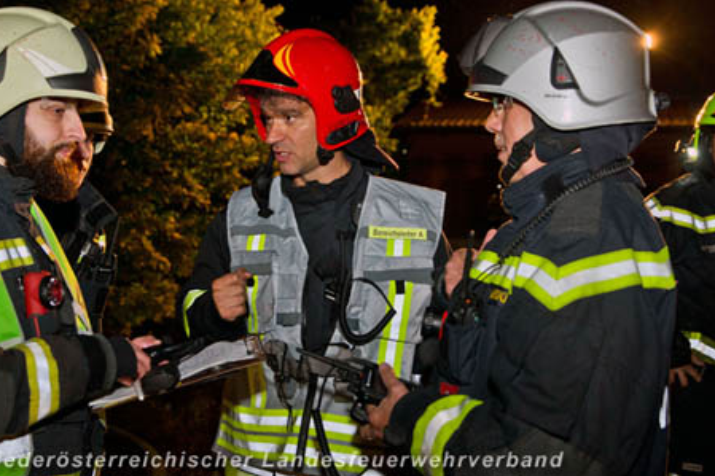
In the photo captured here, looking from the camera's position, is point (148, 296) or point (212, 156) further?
point (212, 156)

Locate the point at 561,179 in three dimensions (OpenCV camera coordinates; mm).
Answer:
(664, -193, 2384)

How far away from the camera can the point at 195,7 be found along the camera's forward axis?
13880 millimetres

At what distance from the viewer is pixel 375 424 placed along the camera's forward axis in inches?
103

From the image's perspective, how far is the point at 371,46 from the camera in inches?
1003

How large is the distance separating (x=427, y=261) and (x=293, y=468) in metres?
1.15

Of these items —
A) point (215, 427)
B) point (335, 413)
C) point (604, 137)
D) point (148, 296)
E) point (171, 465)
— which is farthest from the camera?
point (148, 296)

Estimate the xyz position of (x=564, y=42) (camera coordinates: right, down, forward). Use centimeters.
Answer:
(71, -68, 251)

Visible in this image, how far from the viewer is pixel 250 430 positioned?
3.47 m

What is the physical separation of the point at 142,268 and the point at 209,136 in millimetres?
2903

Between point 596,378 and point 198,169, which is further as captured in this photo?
point 198,169

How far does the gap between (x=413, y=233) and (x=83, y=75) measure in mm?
1686

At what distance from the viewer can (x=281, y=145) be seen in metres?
3.71

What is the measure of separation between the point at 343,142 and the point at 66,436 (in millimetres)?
1959

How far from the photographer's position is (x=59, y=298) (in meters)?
2.56

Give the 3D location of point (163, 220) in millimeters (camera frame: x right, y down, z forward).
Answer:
(-3405, -307, 12475)

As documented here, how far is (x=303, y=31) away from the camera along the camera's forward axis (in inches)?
155

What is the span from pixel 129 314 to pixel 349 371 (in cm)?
952

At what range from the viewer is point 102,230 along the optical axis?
3.60 meters

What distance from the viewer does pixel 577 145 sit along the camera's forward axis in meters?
2.49

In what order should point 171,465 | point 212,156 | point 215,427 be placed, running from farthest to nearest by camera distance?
point 212,156 → point 215,427 → point 171,465

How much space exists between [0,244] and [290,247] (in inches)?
55.7
